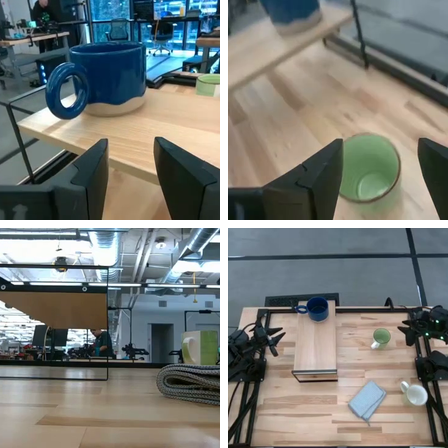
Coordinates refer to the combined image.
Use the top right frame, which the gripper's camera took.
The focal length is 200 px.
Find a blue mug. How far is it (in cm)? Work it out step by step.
Position in the image: (291, 12)
Edges: (269, 17), (321, 17)
Size in the image = 321 - 269 = 52 px
Actual size ≈ 9.9 cm
Distance from the camera = focal length × actual size / size in the image = 200 × 9.9 / 52 = 38.1 cm
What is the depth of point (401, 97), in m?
0.436
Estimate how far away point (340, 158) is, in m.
0.096
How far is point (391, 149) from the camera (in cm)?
24.4
